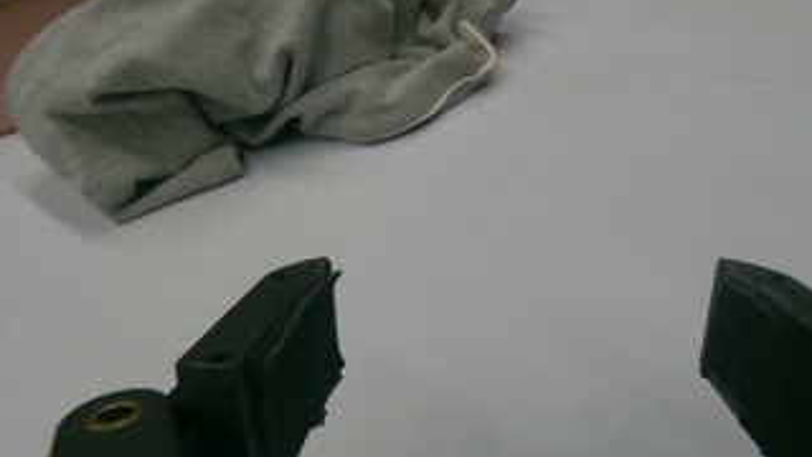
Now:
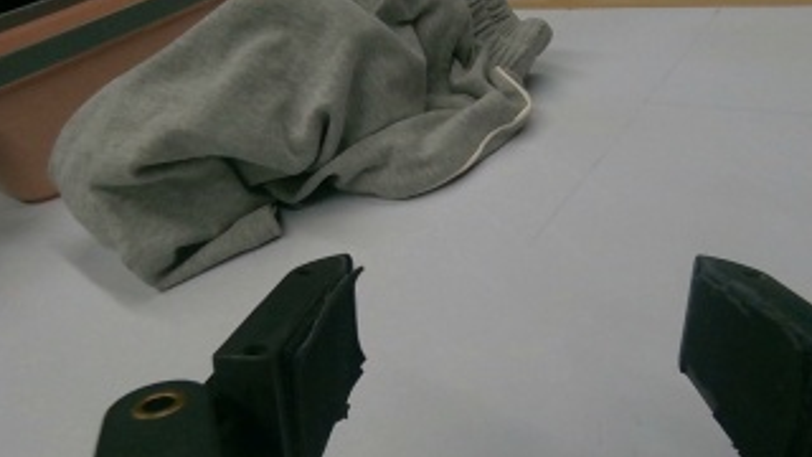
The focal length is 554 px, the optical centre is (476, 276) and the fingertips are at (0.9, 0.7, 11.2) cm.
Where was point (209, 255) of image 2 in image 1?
[169, 190]
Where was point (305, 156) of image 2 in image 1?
[268, 95]
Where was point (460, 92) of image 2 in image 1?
[426, 44]
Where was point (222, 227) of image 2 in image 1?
[183, 163]
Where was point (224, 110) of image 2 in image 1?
[186, 42]
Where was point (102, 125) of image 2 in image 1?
[60, 53]
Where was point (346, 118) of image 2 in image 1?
[310, 59]
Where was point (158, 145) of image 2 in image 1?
[118, 74]
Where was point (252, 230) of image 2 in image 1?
[214, 168]
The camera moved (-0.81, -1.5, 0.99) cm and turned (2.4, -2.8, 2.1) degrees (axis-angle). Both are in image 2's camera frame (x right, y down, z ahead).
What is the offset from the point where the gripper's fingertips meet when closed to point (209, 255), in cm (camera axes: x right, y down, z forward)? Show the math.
In image 1: (169, 190)
Lens distortion: small
Without the rotation = (169, 190) rotated by (-2.4, 2.8, -2.1) degrees = (203, 226)
Parallax in y = 226 - 255 = -29 px
Pixels from centre = 226 - 276 = -50 px
Depth = (focal length · move down - pixels from centre · move ahead) / parallax = (554 · (-1.5) - (-50) · 0.99) / (-29) = (-831 - (-49.5)) / (-29) = -781.5 / (-29) = 26.9 cm
Right of the camera = (x - centre x) · depth / focal length = (209 - 476) · 26.9 / 554 = -13.0 cm
Down from the camera = (y - centre y) · depth / focal length = (255 - 276) · 26.9 / 554 = -1.0 cm
From the fingertips = (right, down, depth) - fingertips = (-13.0, -1.0, 26.9) - (0.9, 0.7, 11.2) = (-13.9, -1.7, 15.7) cm
Between the fingers? no
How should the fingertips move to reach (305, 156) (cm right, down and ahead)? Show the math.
In image 1: (268, 95)
Lens distortion: small
Without the rotation = (268, 95) rotated by (-2.4, 2.8, -2.1) degrees = (295, 130)
Parallax in y = 130 - 156 = -26 px
Pixels from centre = 130 - 276 = -146 px
Depth = (focal length · move down - pixels from centre · move ahead) / parallax = (554 · (-1.5) - (-146) · 0.99) / (-26) = (-831 - (-144.54)) / (-26) = -686.46 / (-26) = 26.4 cm
Right of the camera = (x - centre x) · depth / focal length = (305 - 476) · 26.4 / 554 = -8.1 cm
Down from the camera = (y - centre y) · depth / focal length = (156 - 276) · 26.4 / 554 = -5.7 cm
From the fingertips = (right, down, depth) - fingertips = (-8.1, -5.7, 26.4) - (0.9, 0.7, 11.2) = (-9.0, -6.4, 15.2) cm
Between the fingers? no
